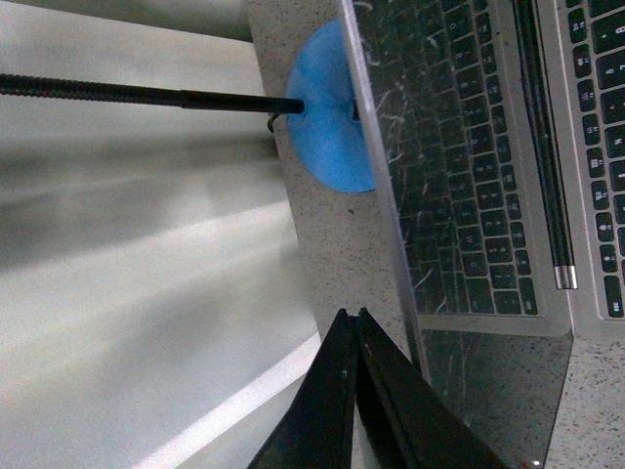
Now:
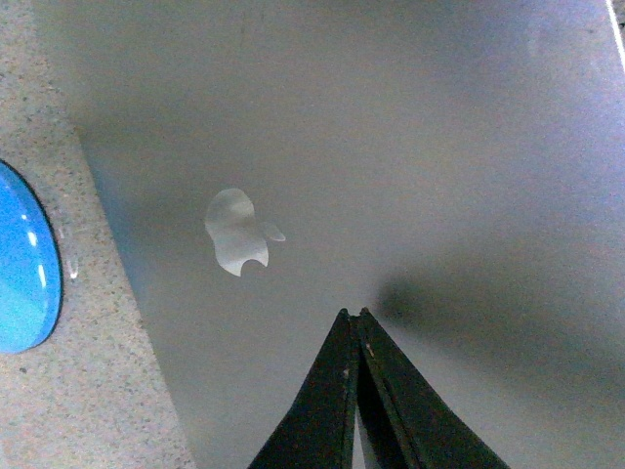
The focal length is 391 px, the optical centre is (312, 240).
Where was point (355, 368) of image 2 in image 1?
on the gripper
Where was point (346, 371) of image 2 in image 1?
on the gripper
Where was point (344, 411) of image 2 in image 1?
on the gripper
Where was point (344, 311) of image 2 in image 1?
on the gripper
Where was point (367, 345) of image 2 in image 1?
on the gripper
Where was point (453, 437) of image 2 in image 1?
on the gripper
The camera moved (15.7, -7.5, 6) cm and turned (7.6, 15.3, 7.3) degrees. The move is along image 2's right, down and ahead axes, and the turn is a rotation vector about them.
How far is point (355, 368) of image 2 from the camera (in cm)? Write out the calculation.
Match in image 1: it moves with the camera, so can't triangulate
Depth ≈ 7.6 cm
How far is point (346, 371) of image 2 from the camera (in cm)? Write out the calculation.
Match in image 1: it moves with the camera, so can't triangulate
Depth ≈ 7.4 cm
